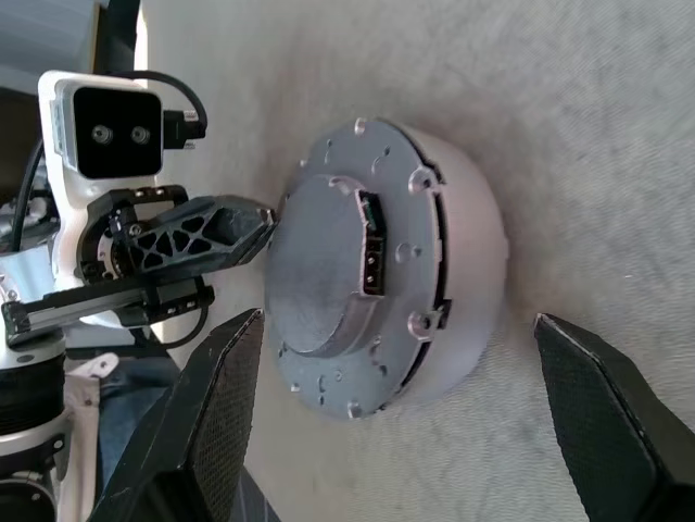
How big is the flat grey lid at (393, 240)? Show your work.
Real span ≈ 8.2 cm
Opposite edges: (350, 418), (420, 131)
Apparent span = √((420 - 350)² + (418 - 131)²) = 295 px
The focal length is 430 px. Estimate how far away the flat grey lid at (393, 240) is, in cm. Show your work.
Depth = focal length · real span / apparent span = 430 · 8.2 / 295 = 12.0 cm
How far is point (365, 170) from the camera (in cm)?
12.7
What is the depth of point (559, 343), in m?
0.087
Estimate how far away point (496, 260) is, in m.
0.113
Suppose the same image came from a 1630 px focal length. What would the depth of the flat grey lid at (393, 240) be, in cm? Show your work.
Depth = focal length · real span / apparent span = 1630 · 8.2 / 295 = 45.3 cm
